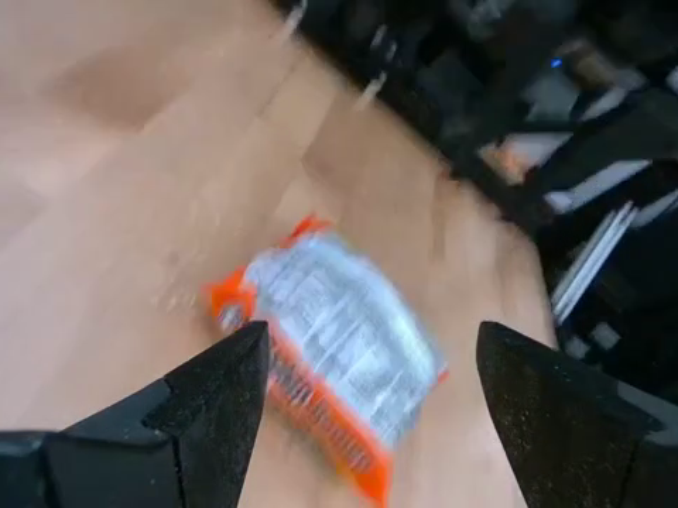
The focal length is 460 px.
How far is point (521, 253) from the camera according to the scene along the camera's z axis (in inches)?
22.87

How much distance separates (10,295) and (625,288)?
718 millimetres

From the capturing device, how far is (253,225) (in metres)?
0.288

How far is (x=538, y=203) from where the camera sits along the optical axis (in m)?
0.600

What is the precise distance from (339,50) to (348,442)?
1.386 feet

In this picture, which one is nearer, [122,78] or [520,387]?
[520,387]

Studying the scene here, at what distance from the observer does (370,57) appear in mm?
499

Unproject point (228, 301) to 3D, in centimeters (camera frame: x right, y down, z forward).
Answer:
(-5.3, 2.3, 21.9)

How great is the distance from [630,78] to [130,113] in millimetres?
262

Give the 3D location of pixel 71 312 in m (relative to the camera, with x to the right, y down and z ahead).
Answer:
(-0.112, 0.024, 0.187)

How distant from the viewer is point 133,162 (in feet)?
0.826

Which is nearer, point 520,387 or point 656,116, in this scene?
point 520,387

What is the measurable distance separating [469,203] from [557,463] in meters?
0.504

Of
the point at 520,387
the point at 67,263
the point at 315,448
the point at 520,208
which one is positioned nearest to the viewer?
the point at 520,387

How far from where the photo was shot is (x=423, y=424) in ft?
0.952

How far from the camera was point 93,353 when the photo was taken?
184 millimetres

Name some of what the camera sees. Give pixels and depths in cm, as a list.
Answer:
- packet (332, 346): 22.2 cm

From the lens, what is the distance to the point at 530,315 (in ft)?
1.621
